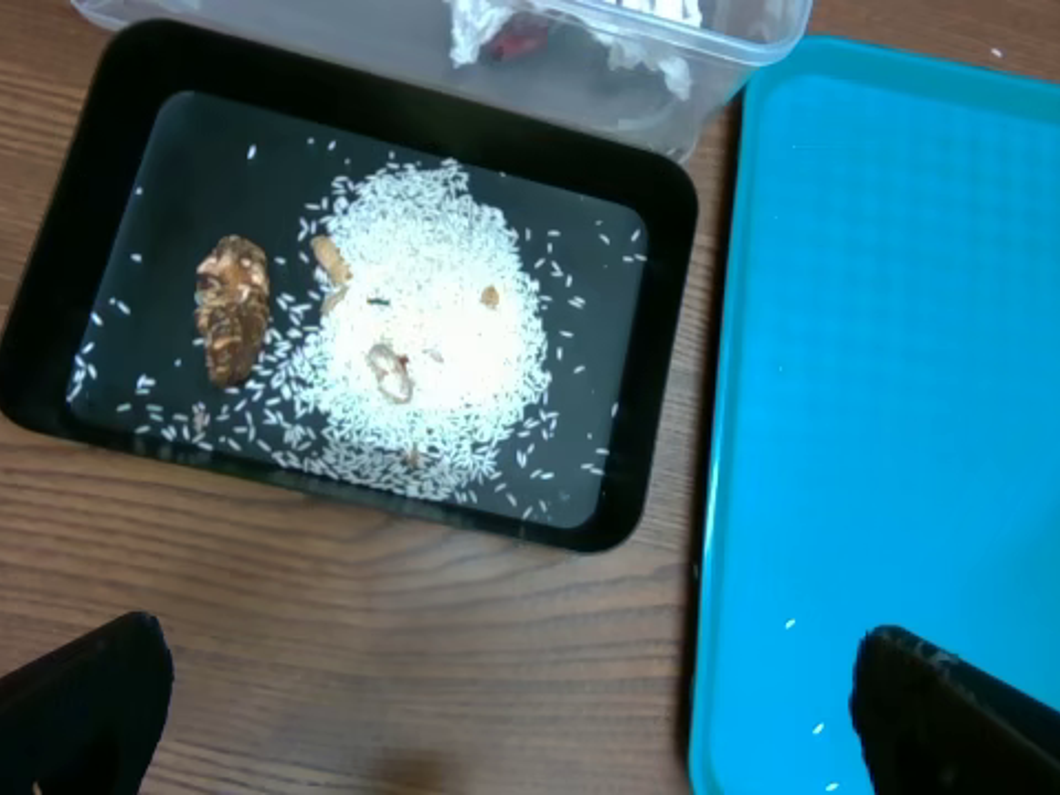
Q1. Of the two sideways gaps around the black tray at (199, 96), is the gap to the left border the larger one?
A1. no

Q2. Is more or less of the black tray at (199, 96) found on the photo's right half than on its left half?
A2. less

